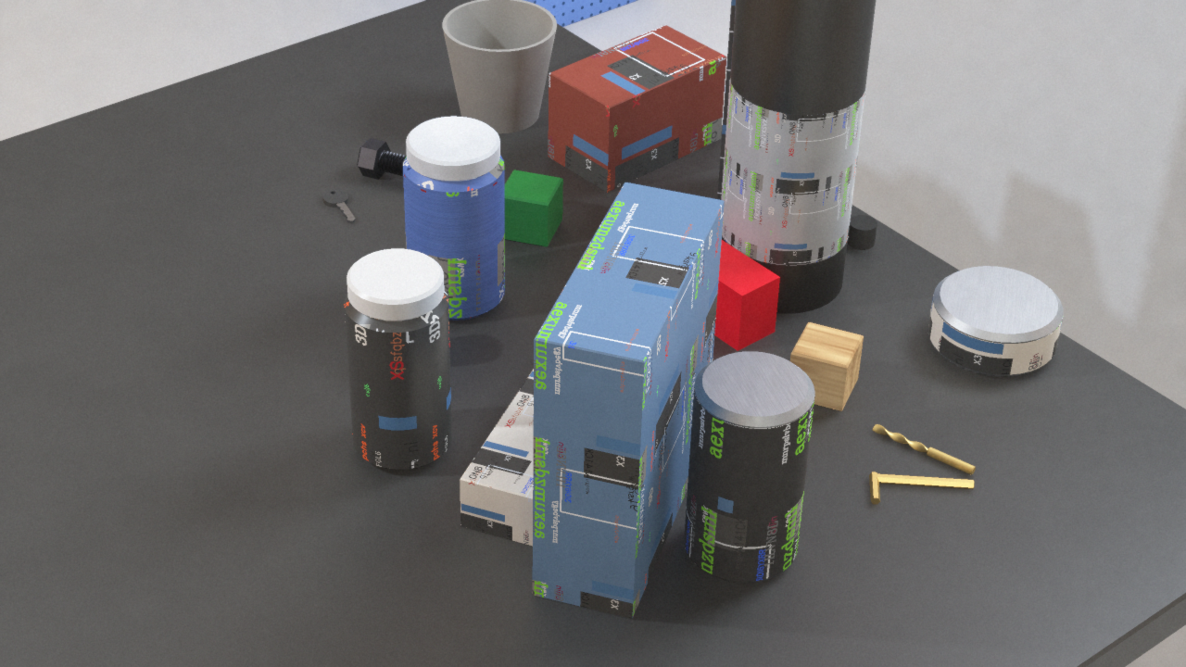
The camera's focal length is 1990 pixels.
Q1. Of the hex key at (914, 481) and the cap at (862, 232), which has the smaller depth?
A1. The hex key

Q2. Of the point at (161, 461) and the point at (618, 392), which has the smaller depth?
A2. The point at (618, 392)

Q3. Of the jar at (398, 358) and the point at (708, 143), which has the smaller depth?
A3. The jar at (398, 358)

